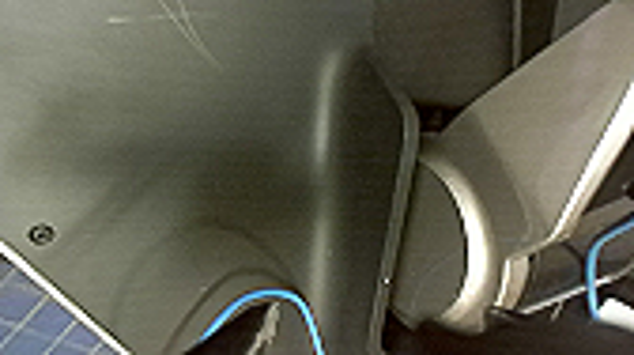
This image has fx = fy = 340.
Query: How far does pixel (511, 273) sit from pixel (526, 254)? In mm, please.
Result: About 12 millimetres apart.
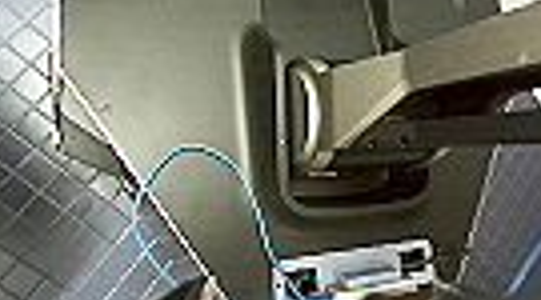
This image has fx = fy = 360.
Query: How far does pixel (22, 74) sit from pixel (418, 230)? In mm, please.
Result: About 659 millimetres apart.
